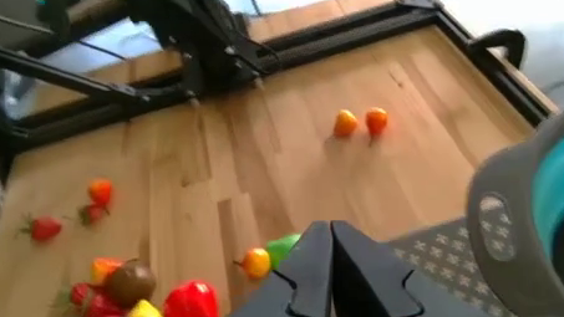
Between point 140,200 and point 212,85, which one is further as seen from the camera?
point 212,85

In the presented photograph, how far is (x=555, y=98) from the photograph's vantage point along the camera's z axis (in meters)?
1.602

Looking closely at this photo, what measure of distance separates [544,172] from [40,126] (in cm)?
72.5

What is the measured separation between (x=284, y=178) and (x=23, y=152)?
0.451m

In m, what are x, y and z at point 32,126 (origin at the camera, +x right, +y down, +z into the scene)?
(-0.416, -0.054, 0.686)

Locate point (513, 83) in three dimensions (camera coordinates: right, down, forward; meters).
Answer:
(0.307, -0.099, 0.521)

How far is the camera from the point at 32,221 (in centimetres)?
52.5

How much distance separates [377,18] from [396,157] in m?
0.308

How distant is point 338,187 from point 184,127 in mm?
268

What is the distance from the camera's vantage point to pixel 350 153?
52.1 cm

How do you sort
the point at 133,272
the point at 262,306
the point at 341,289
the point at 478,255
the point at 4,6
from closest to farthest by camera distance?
the point at 262,306 < the point at 341,289 < the point at 478,255 < the point at 133,272 < the point at 4,6

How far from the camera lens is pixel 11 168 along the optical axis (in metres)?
0.647

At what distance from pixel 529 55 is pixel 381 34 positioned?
59.89 inches

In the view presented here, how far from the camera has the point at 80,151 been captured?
25.18 inches

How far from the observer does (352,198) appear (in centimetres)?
47.6

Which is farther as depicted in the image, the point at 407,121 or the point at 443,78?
the point at 443,78

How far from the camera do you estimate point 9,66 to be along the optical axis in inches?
22.09

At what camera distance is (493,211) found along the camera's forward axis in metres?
0.196

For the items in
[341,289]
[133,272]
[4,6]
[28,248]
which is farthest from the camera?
[4,6]

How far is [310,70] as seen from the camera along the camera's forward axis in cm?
65.0

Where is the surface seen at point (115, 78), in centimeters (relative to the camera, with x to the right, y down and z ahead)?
(-30.7, -14.7, 75.5)

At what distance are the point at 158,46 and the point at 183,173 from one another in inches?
13.91

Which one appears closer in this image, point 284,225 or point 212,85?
point 284,225
